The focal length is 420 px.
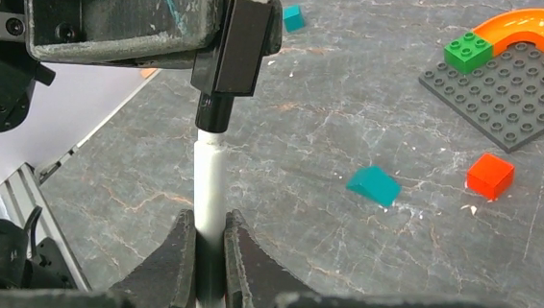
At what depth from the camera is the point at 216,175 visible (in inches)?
4.46

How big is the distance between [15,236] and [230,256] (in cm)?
41.1

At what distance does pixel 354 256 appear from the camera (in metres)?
0.393

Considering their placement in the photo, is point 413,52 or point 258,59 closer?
point 258,59

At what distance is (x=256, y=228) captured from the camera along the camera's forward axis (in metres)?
0.446

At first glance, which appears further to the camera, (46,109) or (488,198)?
(46,109)

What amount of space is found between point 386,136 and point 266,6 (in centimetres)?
38.4

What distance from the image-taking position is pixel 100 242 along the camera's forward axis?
51.3 centimetres

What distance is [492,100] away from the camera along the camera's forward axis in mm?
431

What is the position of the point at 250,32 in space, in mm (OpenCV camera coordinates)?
(-5, -28, 96)

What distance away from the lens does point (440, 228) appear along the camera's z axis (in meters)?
0.383

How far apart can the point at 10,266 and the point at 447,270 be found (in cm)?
41.0

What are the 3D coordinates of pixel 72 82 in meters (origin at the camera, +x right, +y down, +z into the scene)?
(-0.345, -0.124, 0.684)

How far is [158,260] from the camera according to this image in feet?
0.307

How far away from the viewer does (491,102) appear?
431 millimetres

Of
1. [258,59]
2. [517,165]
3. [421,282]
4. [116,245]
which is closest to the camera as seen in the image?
[258,59]

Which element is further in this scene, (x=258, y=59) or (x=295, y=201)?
(x=295, y=201)

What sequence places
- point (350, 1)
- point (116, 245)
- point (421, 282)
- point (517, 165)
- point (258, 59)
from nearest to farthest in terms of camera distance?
point (258, 59)
point (421, 282)
point (517, 165)
point (116, 245)
point (350, 1)

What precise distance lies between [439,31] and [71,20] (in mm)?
479

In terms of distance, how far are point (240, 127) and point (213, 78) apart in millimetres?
450

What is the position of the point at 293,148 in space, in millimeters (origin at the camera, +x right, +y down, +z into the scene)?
(23, -6, 494)

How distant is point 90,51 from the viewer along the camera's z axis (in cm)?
11.9

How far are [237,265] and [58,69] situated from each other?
0.687 m
